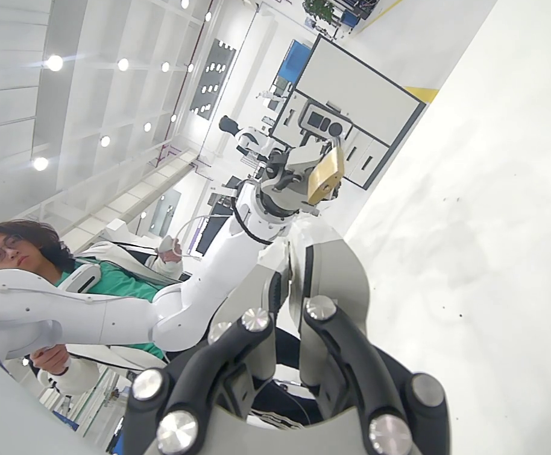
- nearest pick (the surface at (540, 26), the surface at (23, 160)): the surface at (540, 26)
- the surface at (87, 119) camera depth: 173 in
- camera distance difference the surface at (535, 9) vs the surface at (243, 295): 9 in
- distance the surface at (483, 405) to the surface at (540, 26): 16 in
- distance from camera to the surface at (483, 405): 8 in
